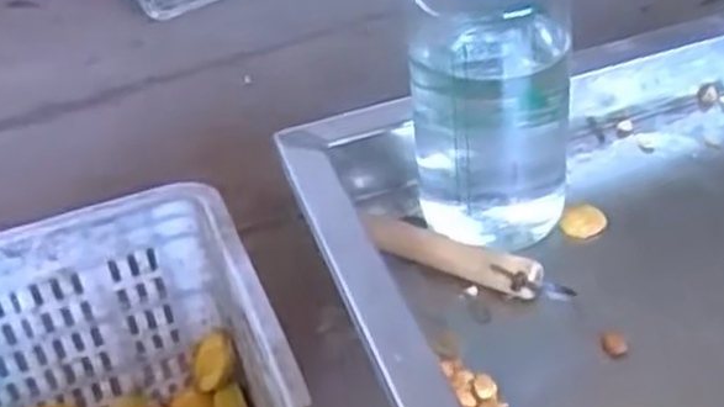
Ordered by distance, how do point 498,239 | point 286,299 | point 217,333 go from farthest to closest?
point 286,299
point 217,333
point 498,239

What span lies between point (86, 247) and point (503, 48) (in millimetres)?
472

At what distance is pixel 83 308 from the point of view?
2.879ft

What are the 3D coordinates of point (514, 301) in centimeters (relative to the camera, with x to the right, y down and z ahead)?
(8.8, 5.6, 53.5)

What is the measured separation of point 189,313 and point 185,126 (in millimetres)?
566

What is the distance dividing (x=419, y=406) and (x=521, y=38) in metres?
0.218

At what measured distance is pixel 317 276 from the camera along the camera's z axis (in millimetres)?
1117

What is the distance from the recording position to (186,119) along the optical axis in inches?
57.24

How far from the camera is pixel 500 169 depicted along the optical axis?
0.597 meters

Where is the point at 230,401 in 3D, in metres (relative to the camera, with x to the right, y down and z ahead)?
(-0.131, 0.197, 0.941)

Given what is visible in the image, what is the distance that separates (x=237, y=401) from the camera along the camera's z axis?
37.03 inches

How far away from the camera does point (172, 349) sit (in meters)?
0.954

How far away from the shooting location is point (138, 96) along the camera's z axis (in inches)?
59.27

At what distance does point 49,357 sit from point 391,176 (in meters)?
0.453

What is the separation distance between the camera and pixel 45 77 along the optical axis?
5.025 feet

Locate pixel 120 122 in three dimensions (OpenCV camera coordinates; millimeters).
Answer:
(-379, -128, 1472)

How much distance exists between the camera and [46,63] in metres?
1.548

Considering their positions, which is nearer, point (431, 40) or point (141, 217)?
point (431, 40)

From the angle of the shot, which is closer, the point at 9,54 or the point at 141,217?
the point at 141,217

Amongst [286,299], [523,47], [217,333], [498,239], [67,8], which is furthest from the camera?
[67,8]

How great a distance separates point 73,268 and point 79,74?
2.552 feet

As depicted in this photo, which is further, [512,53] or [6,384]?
[6,384]
